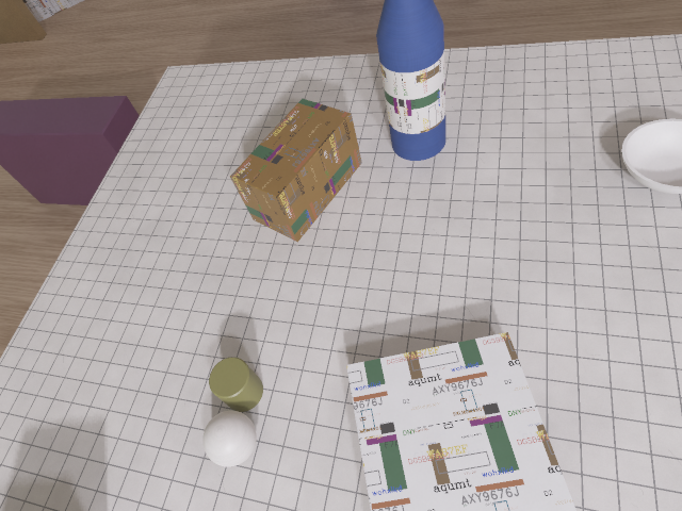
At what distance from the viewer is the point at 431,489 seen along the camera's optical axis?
35.1cm

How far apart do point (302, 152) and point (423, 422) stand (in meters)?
0.27

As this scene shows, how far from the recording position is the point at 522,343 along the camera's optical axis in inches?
16.65

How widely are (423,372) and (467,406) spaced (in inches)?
1.59

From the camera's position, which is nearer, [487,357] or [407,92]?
[487,357]

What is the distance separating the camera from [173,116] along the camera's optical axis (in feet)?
2.25

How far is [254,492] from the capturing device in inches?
15.53

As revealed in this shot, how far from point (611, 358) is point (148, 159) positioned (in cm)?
56.2

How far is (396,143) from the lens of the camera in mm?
548

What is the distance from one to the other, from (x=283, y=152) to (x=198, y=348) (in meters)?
0.21

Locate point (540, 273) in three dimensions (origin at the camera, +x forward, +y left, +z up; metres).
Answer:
(0.455, -0.176, -0.015)

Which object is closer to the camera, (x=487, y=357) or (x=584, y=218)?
(x=487, y=357)

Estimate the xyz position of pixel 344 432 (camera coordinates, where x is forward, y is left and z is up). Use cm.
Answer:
(40.8, -0.3, -14.4)

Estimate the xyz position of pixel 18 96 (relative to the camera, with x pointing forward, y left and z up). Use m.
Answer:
(2.008, 1.343, 0.665)

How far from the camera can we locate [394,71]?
46.5cm

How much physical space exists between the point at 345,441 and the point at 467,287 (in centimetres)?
17.2

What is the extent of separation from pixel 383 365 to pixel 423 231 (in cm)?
15.6

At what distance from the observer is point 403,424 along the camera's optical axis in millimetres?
378

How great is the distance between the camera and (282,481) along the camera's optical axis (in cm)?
39.5

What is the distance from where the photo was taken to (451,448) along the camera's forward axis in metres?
0.36
